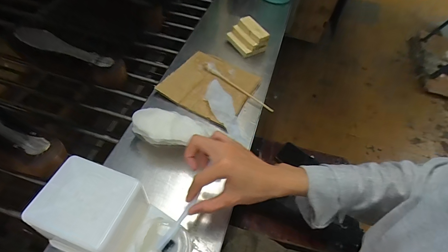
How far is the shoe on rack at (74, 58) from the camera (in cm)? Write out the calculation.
Edges: (8, 36), (125, 81)
Physical size ~ 29.2 cm
Apparent size = sqrt((125 - 8)**2 + (81 - 36)**2) = 125 px
Focal length ~ 260 px
Distance = focal length * physical size / apparent size = 260 * 29.2 / 125 = 60.7 cm
